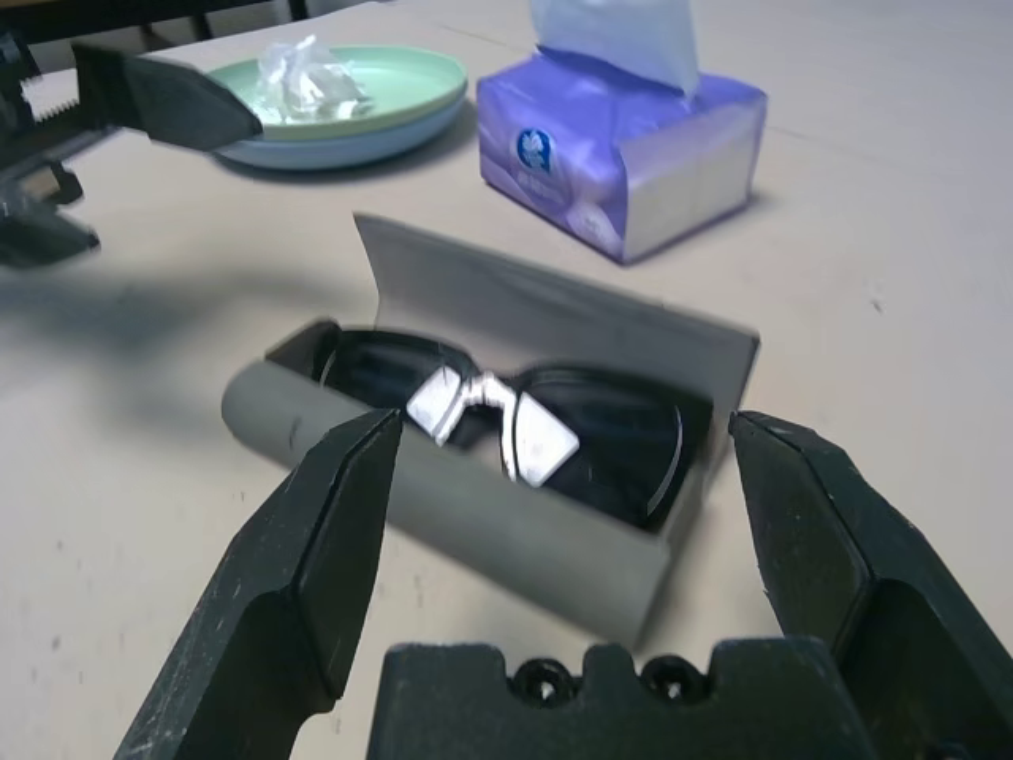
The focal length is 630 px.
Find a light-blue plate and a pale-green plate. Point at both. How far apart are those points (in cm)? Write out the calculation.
Light-blue plate: pixel (356, 149), depth ≈ 36.6 cm
Pale-green plate: pixel (409, 83), depth ≈ 46.7 cm
Offset across the image ≈ 8.9 cm
Depth offset = 46.7 - 36.6 = 10.1 cm
Distance = √(offset across the image² + depth offset²) = √(8.9² + 10.1²) = 13.5 cm
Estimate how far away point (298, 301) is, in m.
0.282
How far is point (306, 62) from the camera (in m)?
0.384
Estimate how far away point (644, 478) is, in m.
0.185
